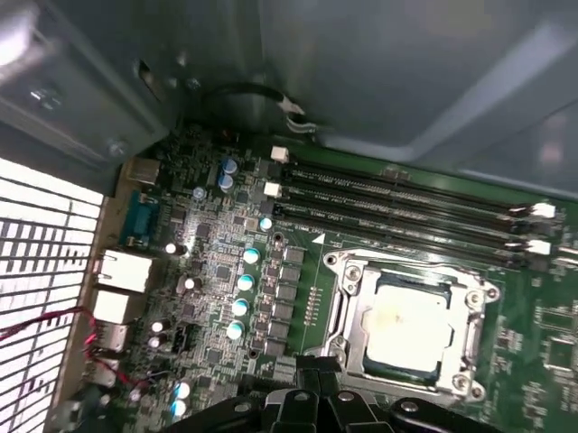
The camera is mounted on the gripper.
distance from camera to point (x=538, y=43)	10 centimetres
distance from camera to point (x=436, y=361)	19 centimetres
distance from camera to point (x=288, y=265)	20 centimetres
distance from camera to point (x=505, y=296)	20 centimetres
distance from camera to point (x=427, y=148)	18 centimetres
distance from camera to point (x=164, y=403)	19 centimetres
